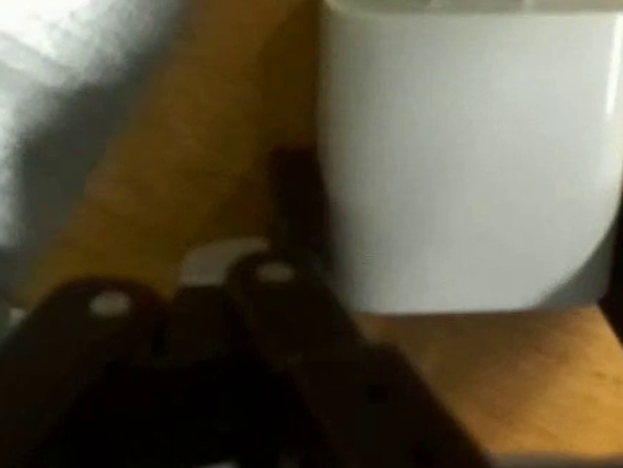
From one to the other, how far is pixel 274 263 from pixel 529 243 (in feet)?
0.126

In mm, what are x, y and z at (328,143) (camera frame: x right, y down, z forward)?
(2, -13, 144)

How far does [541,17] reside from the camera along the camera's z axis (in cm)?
13.2

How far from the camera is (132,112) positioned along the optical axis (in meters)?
0.155

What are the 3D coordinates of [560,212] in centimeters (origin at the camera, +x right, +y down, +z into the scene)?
(3.4, -0.3, 14.4)

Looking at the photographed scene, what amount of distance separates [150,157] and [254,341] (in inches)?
2.17

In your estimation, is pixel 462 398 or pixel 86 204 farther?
pixel 462 398

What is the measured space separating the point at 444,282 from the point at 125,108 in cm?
5.4

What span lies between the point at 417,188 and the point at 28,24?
6.0 cm

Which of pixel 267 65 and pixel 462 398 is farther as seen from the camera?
pixel 462 398

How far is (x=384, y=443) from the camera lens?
0.287ft

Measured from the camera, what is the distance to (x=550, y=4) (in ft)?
0.450

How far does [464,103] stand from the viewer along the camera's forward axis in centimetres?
13.6

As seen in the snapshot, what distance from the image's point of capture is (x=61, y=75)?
0.151 meters

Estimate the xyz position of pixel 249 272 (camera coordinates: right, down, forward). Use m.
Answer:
(-0.008, 0.005, 0.128)

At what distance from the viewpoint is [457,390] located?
0.189 m

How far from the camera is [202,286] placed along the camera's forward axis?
130 mm

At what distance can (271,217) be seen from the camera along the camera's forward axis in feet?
0.537

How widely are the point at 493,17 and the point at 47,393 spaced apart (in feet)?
0.237
